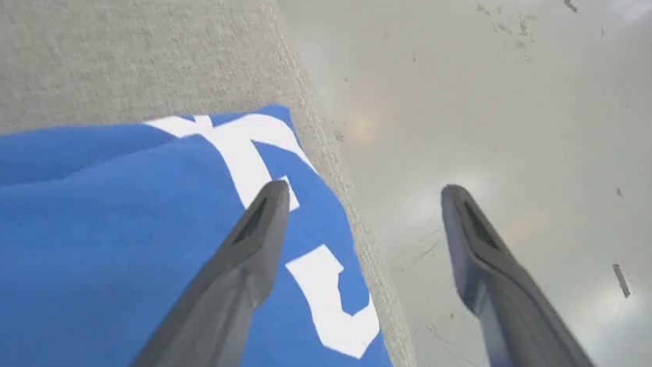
Q: How far is the point at 12,54 from me, looking through this camera (cm)?
A: 15.5 cm
Q: How far is the point at 48,49 from me, looking through this camera (cm)?
A: 16.1 cm
Q: How far is the point at 104,34 from me, looking through this camera (cm)?
A: 17.2 cm
Q: How far is the point at 70,41 from me, looking through this camera (cm)?
A: 16.5 cm
Q: So how far is the point at 70,41 from the point at 12,54 (cm)?
A: 2.1 cm
